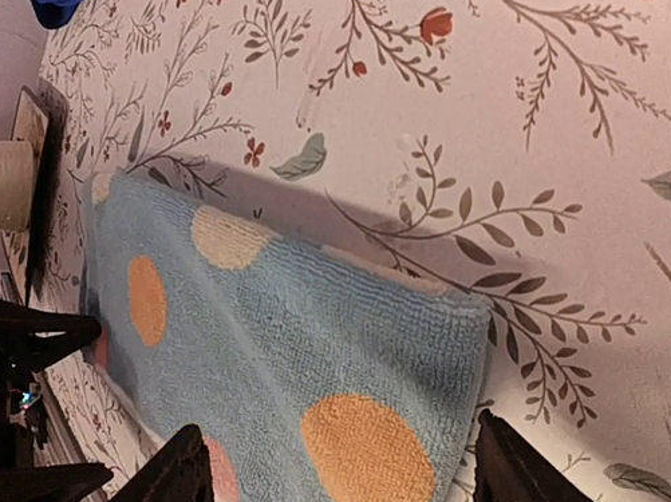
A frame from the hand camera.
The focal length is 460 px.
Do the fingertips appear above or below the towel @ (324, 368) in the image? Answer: Below.
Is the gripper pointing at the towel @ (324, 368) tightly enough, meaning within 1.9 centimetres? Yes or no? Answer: Yes.
